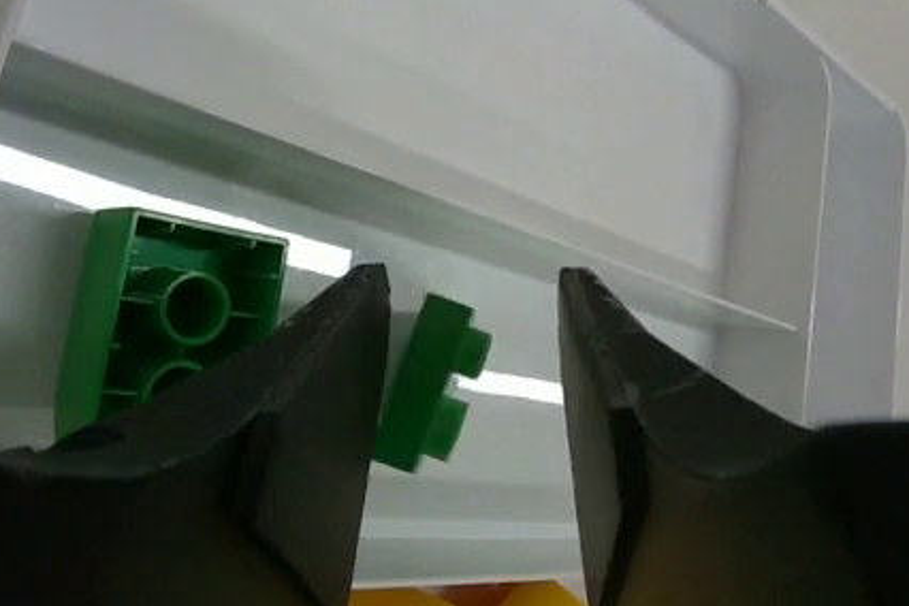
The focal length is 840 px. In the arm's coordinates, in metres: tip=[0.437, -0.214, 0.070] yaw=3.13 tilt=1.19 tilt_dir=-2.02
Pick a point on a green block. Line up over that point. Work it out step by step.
Green block: pixel (423, 417)
Where the gripper would land: (303, 285)
Gap right in the picture ~ 0.021 m
Gap up in the picture ~ -0.031 m
Picture right, in the arm's axes = (cos(yaw), sin(yaw)) = (cos(3.13), sin(3.13)) = (-1.000, 0.012)
Picture up, in the arm's axes = (-sin(yaw), cos(yaw)) = (-0.012, -1.000)
Move = gap right * picture right + gap up * picture up = 0.021 * (-1.000, 0.012) + (-0.031) * (-0.012, -1.000) = (-0.021, 0.031) m
Target = tip + move = (0.437, -0.214) + (-0.021, 0.031) = (0.416, -0.183) m
Length of the move = sqrt((-0.021)**2 + 0.031**2) = 0.037 m
Lined up before the move (within 0.02 m)? 0.037 >= 0.02, so no
